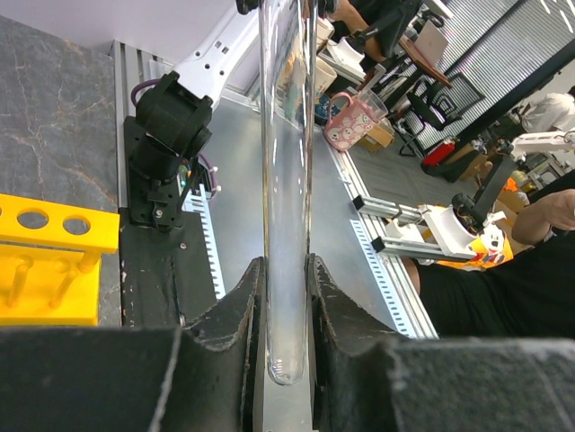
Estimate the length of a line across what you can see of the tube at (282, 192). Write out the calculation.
Physical size ≈ 1.8 cm
Opposite edges: (263, 192), (309, 192)
Size in the image = 309 - 263 = 46 px
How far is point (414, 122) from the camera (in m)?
4.181
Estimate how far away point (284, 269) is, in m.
0.126
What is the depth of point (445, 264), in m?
1.016
